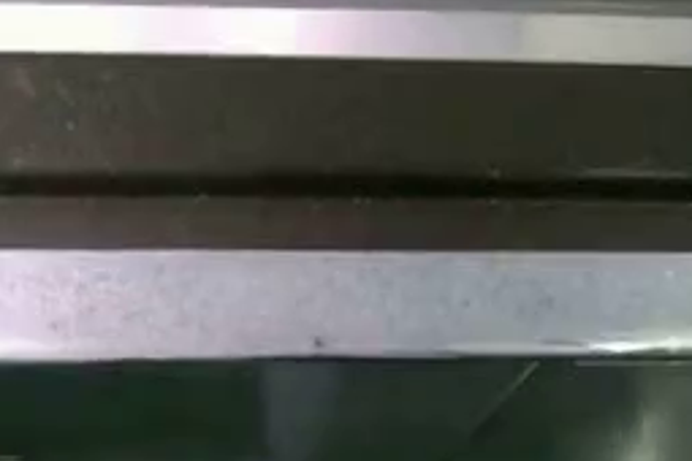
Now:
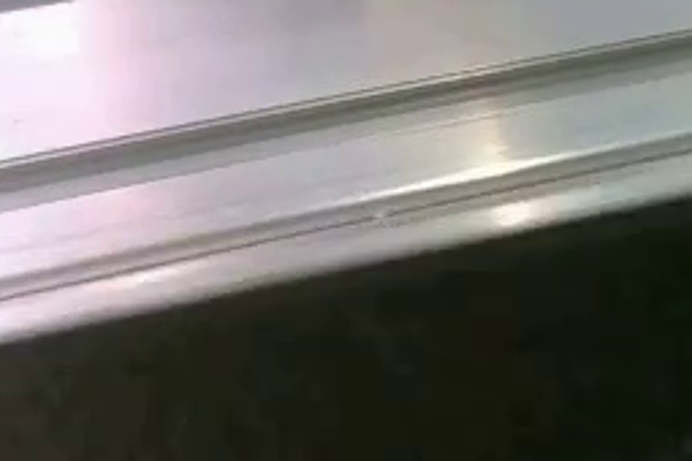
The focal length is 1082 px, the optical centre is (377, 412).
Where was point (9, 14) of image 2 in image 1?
[242, 10]
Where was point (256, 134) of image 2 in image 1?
hidden
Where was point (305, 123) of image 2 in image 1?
hidden
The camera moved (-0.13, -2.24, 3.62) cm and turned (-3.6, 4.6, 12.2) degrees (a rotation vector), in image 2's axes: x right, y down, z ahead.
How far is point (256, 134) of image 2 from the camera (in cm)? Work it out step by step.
Same point in image 1: hidden, so can't triangulate
Estimated depth ≈ 20.8 cm
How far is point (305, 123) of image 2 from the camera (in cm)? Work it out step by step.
Same point in image 1: hidden, so can't triangulate
Estimated depth ≈ 21.0 cm
